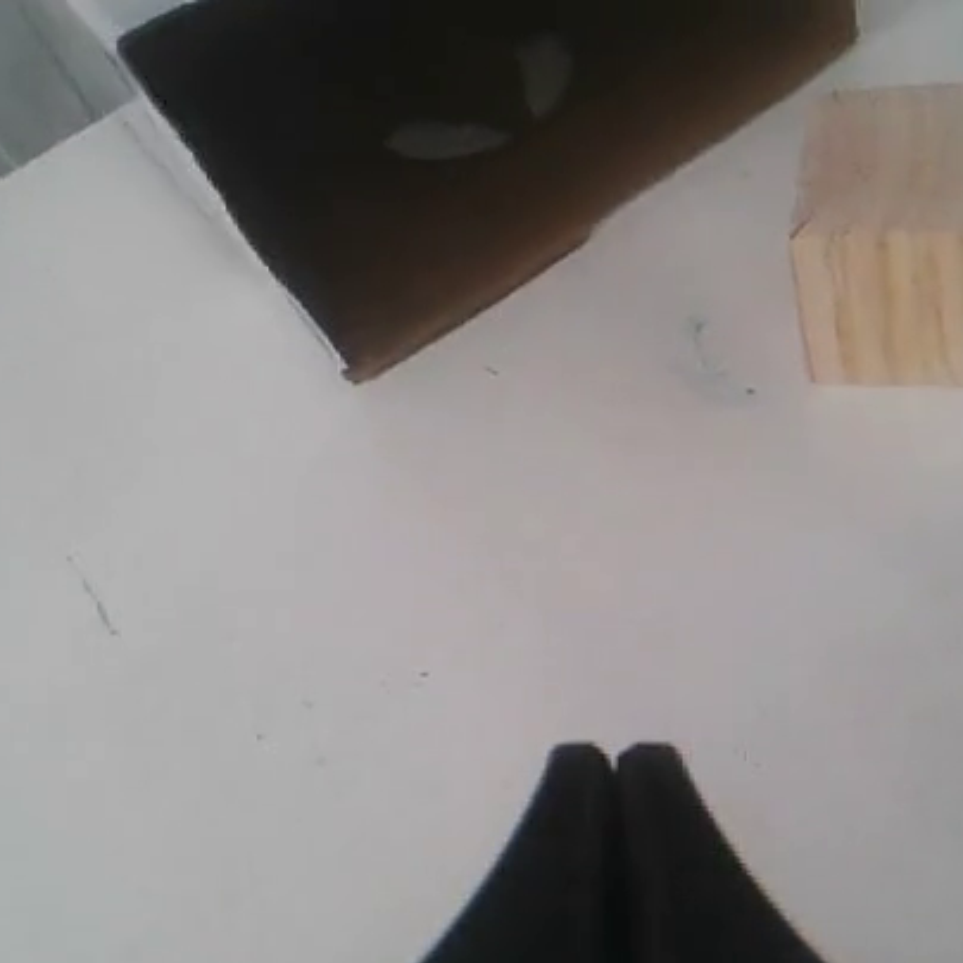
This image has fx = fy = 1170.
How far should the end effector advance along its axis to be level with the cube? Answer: 235mm
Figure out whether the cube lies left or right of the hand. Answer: Right
